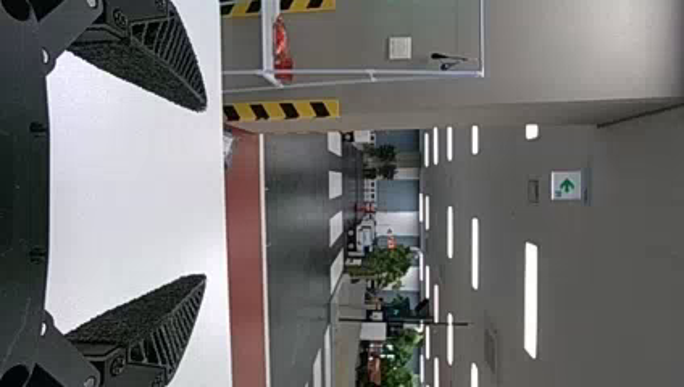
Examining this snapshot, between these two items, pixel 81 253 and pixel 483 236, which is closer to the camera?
pixel 81 253

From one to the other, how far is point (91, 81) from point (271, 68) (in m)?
1.581

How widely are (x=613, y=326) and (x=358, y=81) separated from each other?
8.199 ft

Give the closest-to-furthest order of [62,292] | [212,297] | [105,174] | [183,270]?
[62,292] < [105,174] < [183,270] < [212,297]

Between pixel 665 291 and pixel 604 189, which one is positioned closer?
pixel 665 291

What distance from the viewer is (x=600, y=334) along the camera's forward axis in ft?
8.643

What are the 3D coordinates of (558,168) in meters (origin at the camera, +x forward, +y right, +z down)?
(3.255, 2.034, -0.221)

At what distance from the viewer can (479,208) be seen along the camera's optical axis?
19.612 feet

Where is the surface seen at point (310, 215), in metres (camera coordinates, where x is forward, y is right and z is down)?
(5.109, -0.461, 0.340)

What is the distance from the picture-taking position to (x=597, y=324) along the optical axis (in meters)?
2.679

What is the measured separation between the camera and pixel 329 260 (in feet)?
22.121

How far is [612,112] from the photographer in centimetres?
214.3

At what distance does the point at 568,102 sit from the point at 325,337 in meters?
5.324

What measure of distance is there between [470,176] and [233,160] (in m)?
5.218

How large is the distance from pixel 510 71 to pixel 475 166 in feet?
15.097

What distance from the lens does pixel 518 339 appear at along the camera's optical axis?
13.971ft

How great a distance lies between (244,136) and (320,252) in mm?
3404

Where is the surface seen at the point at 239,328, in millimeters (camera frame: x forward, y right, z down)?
(2599, -766, 1018)

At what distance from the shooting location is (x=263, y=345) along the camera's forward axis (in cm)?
310.6

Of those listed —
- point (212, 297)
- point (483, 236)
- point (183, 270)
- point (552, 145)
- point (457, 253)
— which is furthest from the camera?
point (457, 253)

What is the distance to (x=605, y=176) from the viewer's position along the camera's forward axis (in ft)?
8.401

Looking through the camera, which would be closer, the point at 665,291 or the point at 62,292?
the point at 62,292

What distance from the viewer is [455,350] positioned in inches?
312.01
